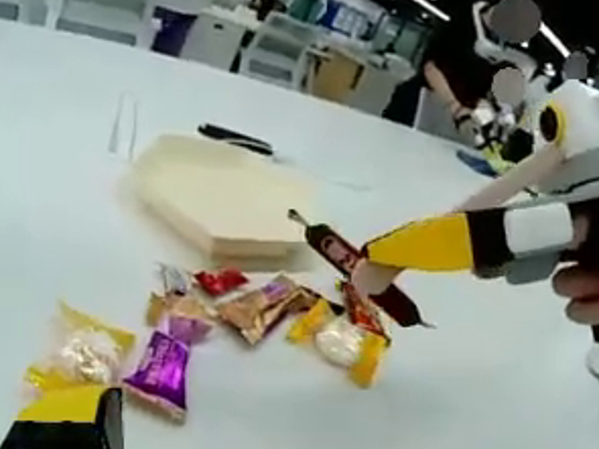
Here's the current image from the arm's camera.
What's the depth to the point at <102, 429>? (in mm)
~82 mm
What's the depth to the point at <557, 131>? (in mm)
~216 mm
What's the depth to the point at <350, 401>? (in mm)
~289 mm
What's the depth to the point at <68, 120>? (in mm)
~475 mm
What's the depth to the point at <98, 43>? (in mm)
~840 mm
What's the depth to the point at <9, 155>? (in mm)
~358 mm
